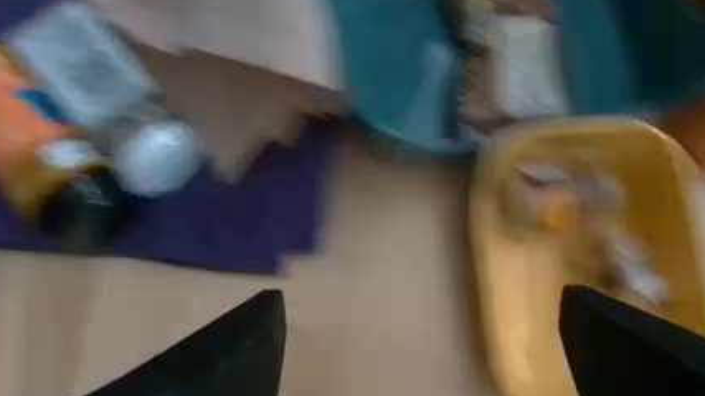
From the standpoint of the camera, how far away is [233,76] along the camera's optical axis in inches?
12.32

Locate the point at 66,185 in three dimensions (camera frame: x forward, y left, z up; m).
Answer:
(0.268, 0.139, 0.006)

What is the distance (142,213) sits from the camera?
302 millimetres

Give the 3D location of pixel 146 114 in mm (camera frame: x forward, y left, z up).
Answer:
(280, 104, 42)

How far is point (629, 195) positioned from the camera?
0.291 metres

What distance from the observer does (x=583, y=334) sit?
3.90 inches

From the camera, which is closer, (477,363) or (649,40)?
(477,363)

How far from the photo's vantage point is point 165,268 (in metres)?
0.303

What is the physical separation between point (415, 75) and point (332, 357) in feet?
0.569

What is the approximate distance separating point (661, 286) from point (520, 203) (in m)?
0.082

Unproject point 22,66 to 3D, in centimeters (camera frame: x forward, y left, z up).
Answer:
(28.6, 16.9, 6.7)

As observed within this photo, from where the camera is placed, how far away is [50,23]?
11.38 inches

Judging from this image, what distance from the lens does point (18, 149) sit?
10.63 inches

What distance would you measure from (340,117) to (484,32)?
0.099 m

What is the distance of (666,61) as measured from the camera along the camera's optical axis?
0.308 m

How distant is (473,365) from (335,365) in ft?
0.250

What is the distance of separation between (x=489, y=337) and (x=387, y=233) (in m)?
0.082

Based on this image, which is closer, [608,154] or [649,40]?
[608,154]

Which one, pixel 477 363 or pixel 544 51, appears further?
pixel 544 51

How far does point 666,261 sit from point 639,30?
14.9 cm

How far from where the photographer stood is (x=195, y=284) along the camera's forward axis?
0.988ft
